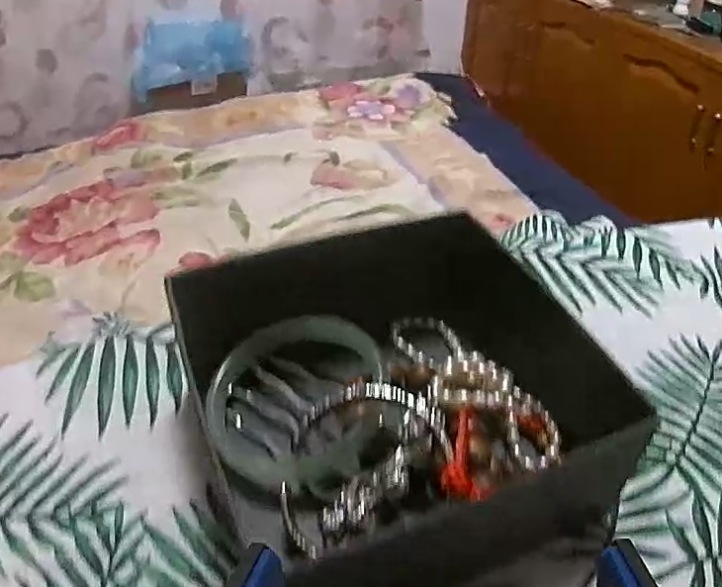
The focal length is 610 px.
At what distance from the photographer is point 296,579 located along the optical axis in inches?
5.16

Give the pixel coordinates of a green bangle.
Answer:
(296,389)

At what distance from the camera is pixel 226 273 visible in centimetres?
22.5

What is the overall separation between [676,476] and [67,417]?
257 millimetres

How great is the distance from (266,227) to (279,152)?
266 millimetres

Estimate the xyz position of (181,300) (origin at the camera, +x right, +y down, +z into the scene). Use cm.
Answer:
(-6.6, 0.1, 21.8)

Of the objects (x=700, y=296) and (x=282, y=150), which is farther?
(x=282, y=150)

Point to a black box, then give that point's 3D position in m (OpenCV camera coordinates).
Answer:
[523, 518], at (0.047, 0.064, 0.163)

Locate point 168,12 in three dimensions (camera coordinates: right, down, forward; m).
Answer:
(-0.622, -0.903, 1.724)

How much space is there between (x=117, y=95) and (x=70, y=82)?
16.5 cm

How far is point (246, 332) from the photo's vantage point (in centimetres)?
24.1

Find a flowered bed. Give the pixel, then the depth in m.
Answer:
[147, 201], 0.988 m

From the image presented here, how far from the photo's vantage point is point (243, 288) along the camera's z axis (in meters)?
0.232

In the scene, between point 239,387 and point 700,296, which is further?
point 700,296

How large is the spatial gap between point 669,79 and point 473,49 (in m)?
0.936

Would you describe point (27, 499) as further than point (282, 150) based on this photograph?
No

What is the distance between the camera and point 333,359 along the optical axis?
25.7 centimetres

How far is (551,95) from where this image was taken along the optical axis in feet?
5.790

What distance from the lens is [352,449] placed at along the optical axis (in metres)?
0.203

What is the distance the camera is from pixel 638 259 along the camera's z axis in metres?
0.336
